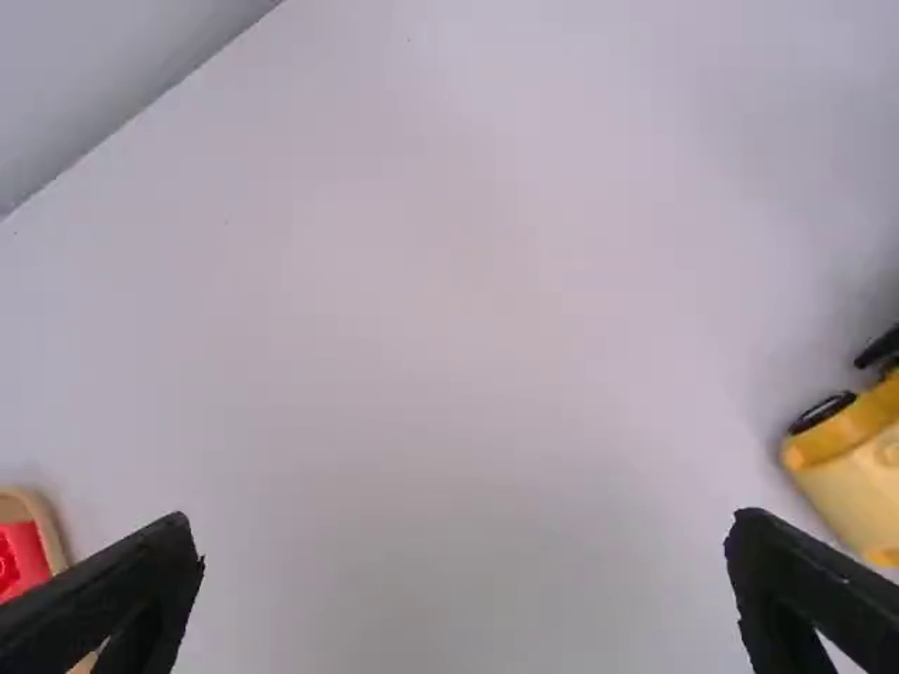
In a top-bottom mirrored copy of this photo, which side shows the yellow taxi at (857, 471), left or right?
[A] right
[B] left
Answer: [A] right
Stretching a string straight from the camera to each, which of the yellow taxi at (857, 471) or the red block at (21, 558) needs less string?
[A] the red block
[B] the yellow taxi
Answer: [B] the yellow taxi
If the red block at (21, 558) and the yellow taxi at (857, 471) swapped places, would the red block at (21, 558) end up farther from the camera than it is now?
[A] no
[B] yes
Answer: [A] no
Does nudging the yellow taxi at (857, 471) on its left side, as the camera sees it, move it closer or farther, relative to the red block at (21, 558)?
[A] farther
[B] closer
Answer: [A] farther
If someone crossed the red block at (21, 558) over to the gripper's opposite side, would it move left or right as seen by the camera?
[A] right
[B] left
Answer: [A] right
